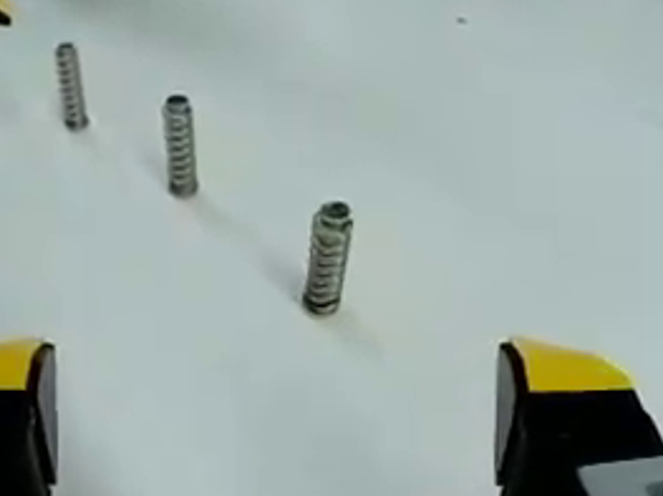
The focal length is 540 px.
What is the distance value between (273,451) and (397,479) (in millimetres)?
47

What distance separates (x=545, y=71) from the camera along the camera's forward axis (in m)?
0.467

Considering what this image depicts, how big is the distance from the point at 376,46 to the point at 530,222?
24.8 centimetres

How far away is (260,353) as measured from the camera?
22.3 cm

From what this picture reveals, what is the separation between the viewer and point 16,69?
373 mm

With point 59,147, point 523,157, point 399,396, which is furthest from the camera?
point 523,157

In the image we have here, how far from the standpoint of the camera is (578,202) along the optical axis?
0.320 m

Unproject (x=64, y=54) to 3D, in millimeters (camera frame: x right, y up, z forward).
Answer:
(-163, 114, 281)

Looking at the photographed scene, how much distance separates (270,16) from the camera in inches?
19.56

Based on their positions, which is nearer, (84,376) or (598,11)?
(84,376)

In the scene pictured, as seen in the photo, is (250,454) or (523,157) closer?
(250,454)

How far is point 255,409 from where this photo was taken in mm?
204

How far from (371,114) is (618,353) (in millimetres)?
234

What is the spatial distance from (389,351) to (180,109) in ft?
0.499

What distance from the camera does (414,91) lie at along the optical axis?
40.7cm

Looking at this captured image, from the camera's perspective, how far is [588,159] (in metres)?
0.359

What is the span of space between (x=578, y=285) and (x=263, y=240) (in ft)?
0.555

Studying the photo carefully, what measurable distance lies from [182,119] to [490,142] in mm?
216

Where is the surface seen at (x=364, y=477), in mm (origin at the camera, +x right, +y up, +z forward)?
(14, -86, 188)

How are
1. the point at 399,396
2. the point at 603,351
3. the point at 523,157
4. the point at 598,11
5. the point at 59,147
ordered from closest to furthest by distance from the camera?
the point at 399,396 < the point at 603,351 < the point at 59,147 < the point at 523,157 < the point at 598,11

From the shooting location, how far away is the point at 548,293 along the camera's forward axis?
0.262 m

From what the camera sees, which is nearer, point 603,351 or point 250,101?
point 603,351

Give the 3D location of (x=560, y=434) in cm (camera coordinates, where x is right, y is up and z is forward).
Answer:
(3.9, -3.4, 8.2)
